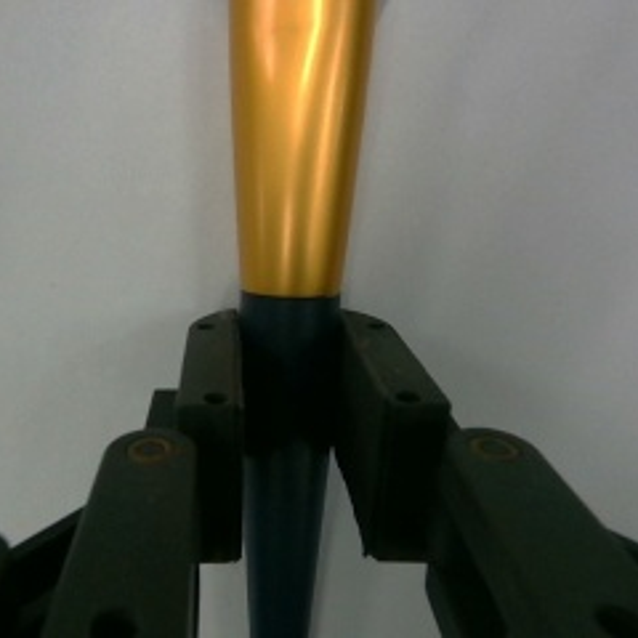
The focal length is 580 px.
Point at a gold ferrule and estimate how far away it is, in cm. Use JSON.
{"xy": [299, 38], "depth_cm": 7.9}
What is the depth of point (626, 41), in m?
0.099
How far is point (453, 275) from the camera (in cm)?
10.8
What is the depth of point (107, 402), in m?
0.114
